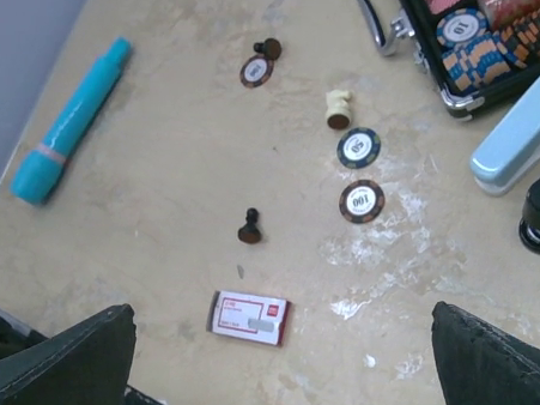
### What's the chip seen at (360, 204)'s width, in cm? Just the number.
3.9

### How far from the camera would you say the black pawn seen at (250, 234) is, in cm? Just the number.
47.4

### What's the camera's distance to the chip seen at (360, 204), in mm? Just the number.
445

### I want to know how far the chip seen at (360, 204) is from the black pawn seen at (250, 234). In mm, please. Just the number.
103

